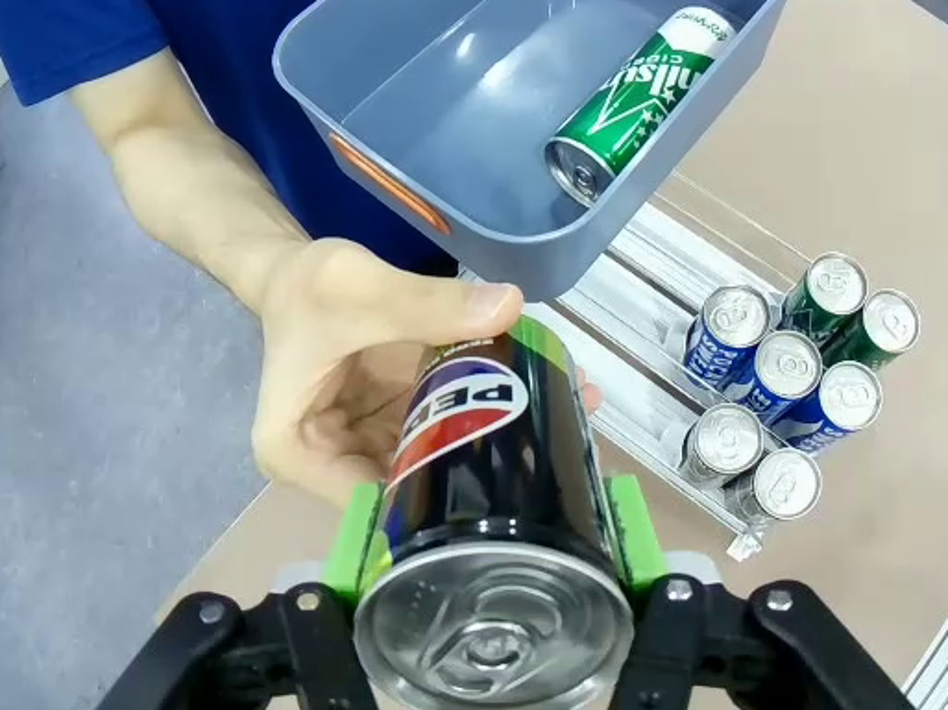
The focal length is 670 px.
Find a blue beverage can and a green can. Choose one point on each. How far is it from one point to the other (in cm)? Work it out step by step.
Blue beverage can: at (730, 322), depth ≈ 47.1 cm
Green can: at (603, 134), depth ≈ 32.3 cm
Offset across the image ≈ 15.5 cm
Depth offset = 47.1 − 32.3 = 14.8 cm
Straight-line distance = √(offset across the image² + depth offset²) = √(15.5² + 14.8²) = 21.4 cm
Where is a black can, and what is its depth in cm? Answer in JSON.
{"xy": [492, 618], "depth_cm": 10.4}
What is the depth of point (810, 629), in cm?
9.0
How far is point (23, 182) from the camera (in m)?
2.022
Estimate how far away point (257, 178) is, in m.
0.347
